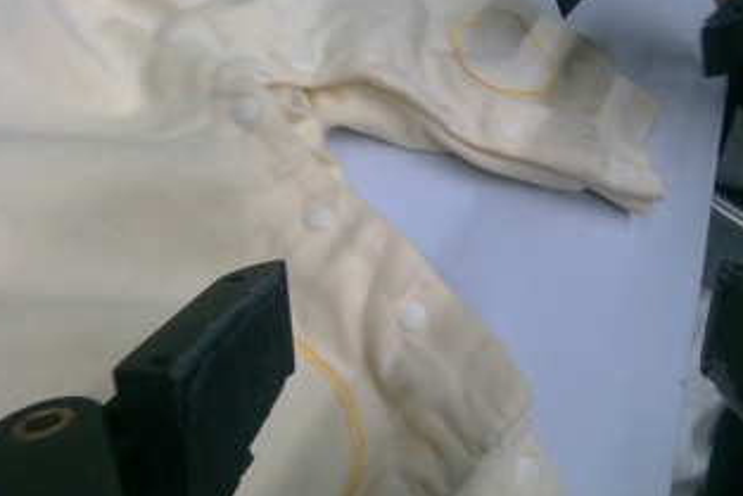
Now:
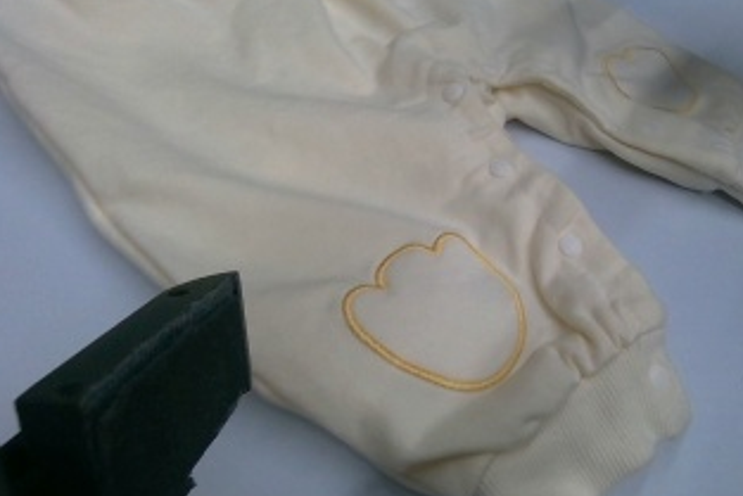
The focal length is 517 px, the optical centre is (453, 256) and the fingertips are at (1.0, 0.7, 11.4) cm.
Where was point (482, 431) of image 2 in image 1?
out of view
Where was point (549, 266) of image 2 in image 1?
[388, 351]
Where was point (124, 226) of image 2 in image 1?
out of view
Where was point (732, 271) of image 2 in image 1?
[605, 290]
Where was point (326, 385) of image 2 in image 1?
out of view
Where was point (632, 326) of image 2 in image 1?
[491, 424]
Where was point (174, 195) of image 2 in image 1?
out of view
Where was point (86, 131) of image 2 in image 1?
out of view
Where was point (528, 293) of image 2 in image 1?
[364, 387]
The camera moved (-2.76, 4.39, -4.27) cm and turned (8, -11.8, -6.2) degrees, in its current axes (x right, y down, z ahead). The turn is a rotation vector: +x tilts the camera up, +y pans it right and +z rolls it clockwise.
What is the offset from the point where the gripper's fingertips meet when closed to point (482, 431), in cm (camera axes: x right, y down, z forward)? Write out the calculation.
In image 1: out of view, so can't triangulate
Depth ≈ 14.9 cm
Right of the camera = (x - centre x) * depth / focal length = (482 - 453) * 14.9 / 517 = 0.8 cm
Down from the camera = (y - centre y) * depth / focal length = (431 - 256) * 14.9 / 517 = 5.0 cm
Offset = (right, down, depth) - fingertips = (0.8, 5.0, 14.9) - (1.0, 0.7, 11.4) = (-0.2, 4.3, 3.5) cm
If I closed now, would that point be between the fingertips? no
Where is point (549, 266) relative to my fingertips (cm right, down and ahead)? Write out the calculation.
In image 1: (388, 351)
Lens distortion: small
Without the rotation = (388, 351) rotated by (-8, 11.8, 6.2) degrees = (480, 425)
Parallax in y = 425 - 266 = 159 px
Pixels from centre = 425 - 256 = 169 px
Depth = (focal length * move down - pixels from centre * move ahead) / parallax = (517 * 4.39 - 169 * (-4.27)) / 159 = (2269.63 - (-721.63)) / 159 = 2991.26 / 159 = 18.8 cm
Right of the camera = (x - centre x) * depth / focal length = (549 - 453) * 18.8 / 517 = 3.5 cm
Down from the camera = (y - centre y) * depth / focal length = (266 - 256) * 18.8 / 517 = 0.4 cm
Offset = (right, down, depth) - fingertips = (3.5, 0.4, 18.8) - (1.0, 0.7, 11.4) = (2.5, -0.3, 7.4) cm
If I closed now, would that point be between the fingertips? no
